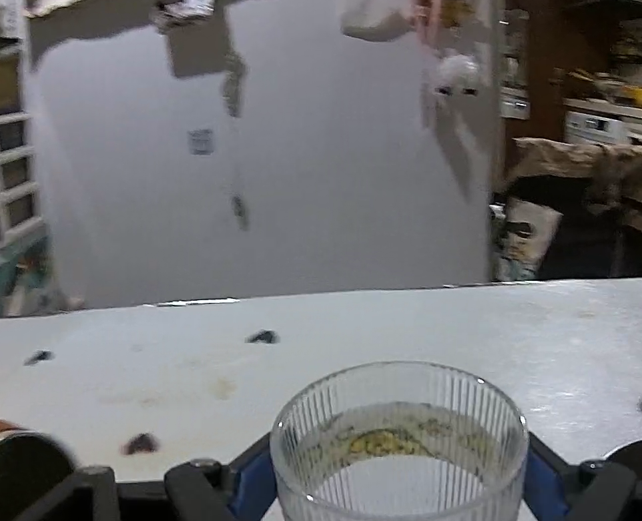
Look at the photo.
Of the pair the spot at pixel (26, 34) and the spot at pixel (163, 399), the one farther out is the spot at pixel (26, 34).
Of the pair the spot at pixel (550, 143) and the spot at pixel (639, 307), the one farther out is the spot at pixel (550, 143).
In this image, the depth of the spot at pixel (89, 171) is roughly 112.2 cm.
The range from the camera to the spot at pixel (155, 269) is 119.7 cm.
